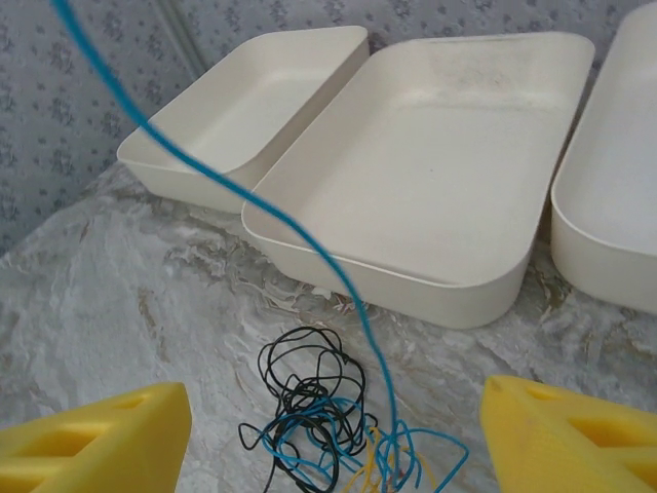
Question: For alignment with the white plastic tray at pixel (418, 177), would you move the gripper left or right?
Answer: right

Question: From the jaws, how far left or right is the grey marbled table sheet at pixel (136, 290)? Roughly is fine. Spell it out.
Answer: left two hundred twenty-six millimetres

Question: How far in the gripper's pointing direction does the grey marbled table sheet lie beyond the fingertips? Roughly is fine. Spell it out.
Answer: three hundred thirty-one millimetres

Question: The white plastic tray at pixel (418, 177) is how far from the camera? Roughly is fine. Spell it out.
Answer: four hundred fifty-one millimetres

